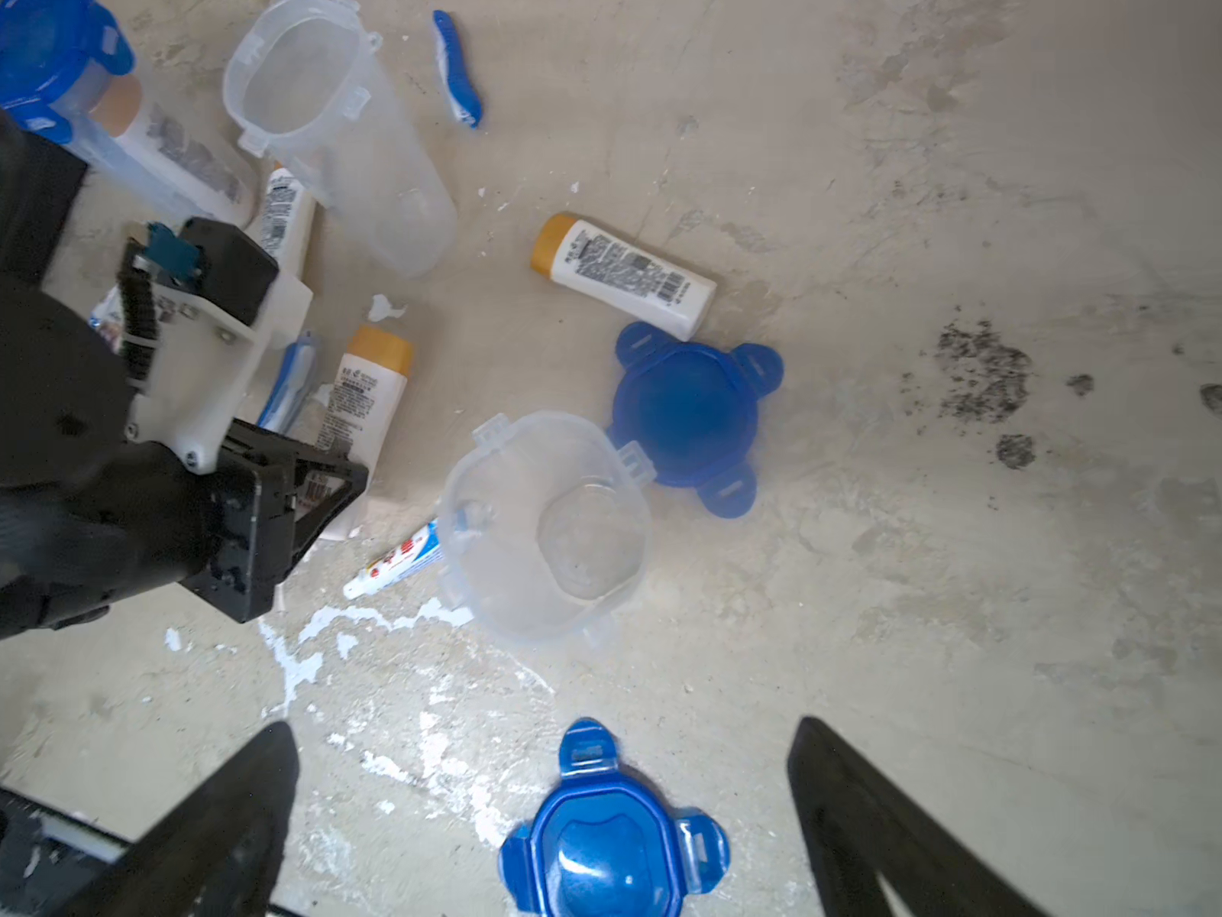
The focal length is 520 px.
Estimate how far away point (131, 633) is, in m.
0.386
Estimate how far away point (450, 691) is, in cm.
32.7
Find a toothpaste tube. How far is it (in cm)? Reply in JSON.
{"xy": [417, 552], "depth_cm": 33.0}
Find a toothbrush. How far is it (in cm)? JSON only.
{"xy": [463, 97], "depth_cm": 38.9}
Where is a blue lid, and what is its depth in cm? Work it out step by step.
Position in the image: (687, 393)
Opposite edges: (614, 400), (755, 434)
Span in the image = √((755 - 614)² + (434 - 400)²) = 145 px
Physical span ≈ 8.6 cm
Distance from the camera = focal length × physical span / span in the image = 520 × 8.6 / 145 = 30.8 cm
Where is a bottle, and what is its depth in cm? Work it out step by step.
Position in the image: (580, 256)
Opposite edges: (538, 236), (703, 312)
Span in the image = √((703 - 538)² + (312 - 236)²) = 182 px
Physical span ≈ 11.8 cm
Distance from the camera = focal length × physical span / span in the image = 520 × 11.8 / 182 = 33.7 cm
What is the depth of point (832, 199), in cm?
32.9
